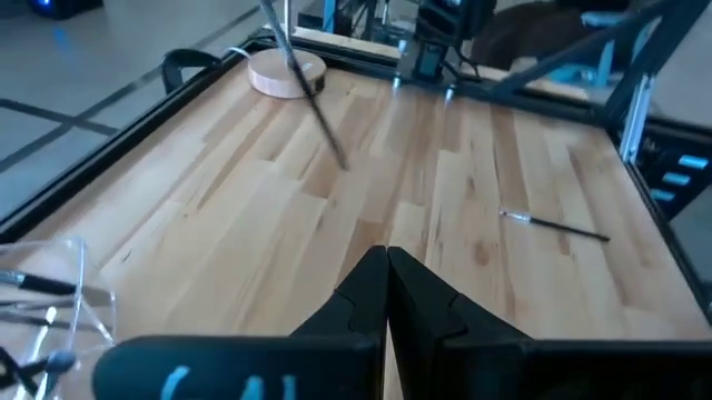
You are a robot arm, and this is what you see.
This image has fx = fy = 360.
which nearer pixel (x=393, y=128) or pixel (x=254, y=247) - Pixel (x=254, y=247)
more distant: the thin dark brush near (x=317, y=111) or pixel (x=258, y=266) - The thin dark brush near (x=317, y=111)
pixel (x=72, y=337) distance from viewpoint - 297 millimeters
nearest to cam (pixel (x=457, y=316)|pixel (x=371, y=207)) - Pixel (x=457, y=316)
